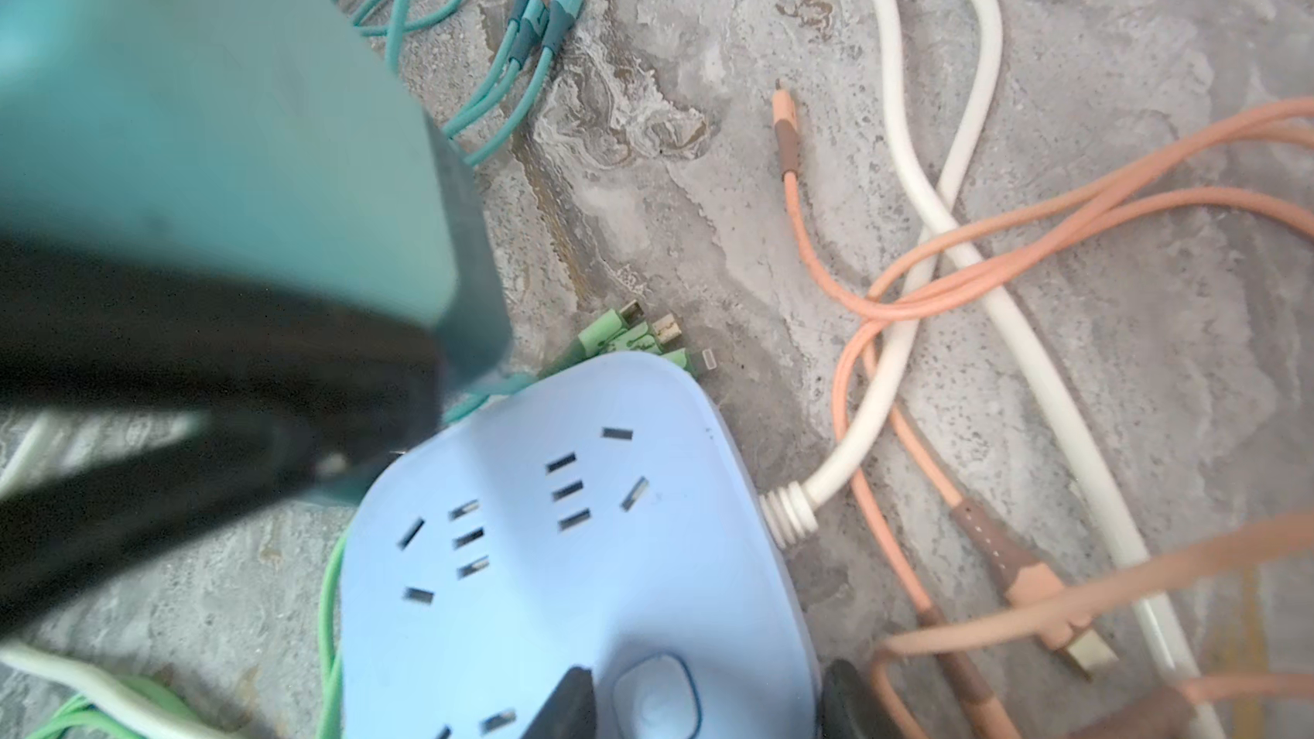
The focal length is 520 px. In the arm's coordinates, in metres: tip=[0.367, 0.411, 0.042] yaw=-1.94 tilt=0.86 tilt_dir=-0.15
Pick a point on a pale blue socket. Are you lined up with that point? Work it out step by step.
Pale blue socket: at (563, 586)
Spot straight below the gripper: (702, 693)
Offset right in the picture ≈ -0.029 m
Offset up in the picture ≈ 0.018 m
Picture right, in the arm's axes = (cos(yaw), sin(yaw)) = (cos(-1.94), sin(-1.94)) = (-0.361, -0.933)
Picture up, in the arm's axes = (-sin(yaw), cos(yaw)) = (0.933, -0.361)
Move = offset right × picture right + offset up × picture up = -0.029 × (-0.361, -0.933) + 0.018 × (0.933, -0.361) = (0.027, 0.021) m
New position = tip + move = (0.367, 0.411) + (0.027, 0.021) = (0.394, 0.432) m
Distance to move = √(0.027² + 0.021²) = 0.034 m
Lined up (within 0.02 m)? 0.034 ≥ 0.02, so no
